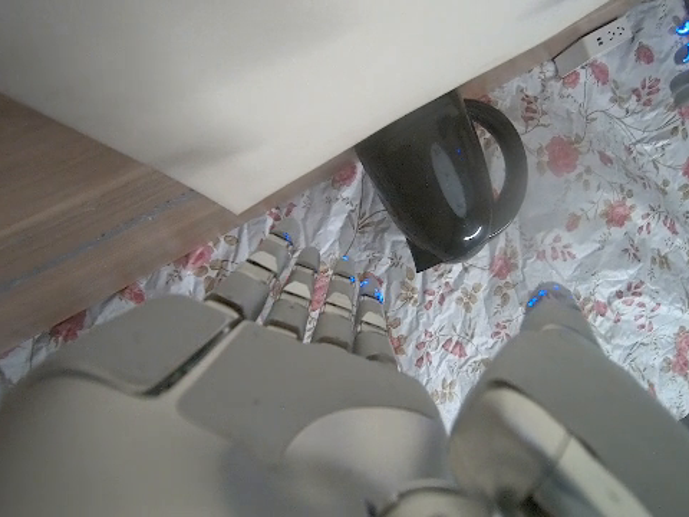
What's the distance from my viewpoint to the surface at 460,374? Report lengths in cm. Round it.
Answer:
63 cm
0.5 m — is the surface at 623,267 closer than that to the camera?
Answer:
no
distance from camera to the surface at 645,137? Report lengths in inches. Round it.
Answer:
29 in
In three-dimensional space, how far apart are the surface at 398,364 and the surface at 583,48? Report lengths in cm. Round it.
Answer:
73 cm
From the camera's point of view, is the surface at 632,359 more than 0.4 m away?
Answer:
yes
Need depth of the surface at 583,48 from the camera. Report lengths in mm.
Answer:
670 mm
